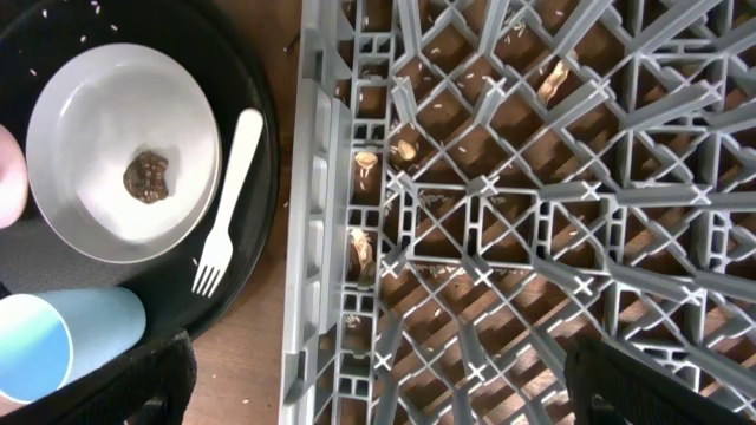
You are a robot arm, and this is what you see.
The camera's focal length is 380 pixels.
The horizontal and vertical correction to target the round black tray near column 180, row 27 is 17.4 centimetres to the left and 8.0 centimetres up.
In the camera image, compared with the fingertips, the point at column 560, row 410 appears lower.
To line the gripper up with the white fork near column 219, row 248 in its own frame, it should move 13.3 centimetres to the left and 9.1 centimetres down.
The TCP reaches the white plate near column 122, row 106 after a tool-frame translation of 22.9 centimetres to the left, 1.6 centimetres up and 27.7 centimetres forward.
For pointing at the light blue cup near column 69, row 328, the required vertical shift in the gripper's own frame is down.
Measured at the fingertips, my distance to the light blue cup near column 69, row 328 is 27.6 centimetres.
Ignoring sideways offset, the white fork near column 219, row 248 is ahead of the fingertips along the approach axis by 20.9 centimetres.
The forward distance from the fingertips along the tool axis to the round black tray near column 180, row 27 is 30.0 centimetres.
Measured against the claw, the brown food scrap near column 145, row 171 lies left.
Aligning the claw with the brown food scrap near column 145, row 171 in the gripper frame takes 20.1 centimetres to the left and 3.4 centimetres down.
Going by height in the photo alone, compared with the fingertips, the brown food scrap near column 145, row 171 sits higher.
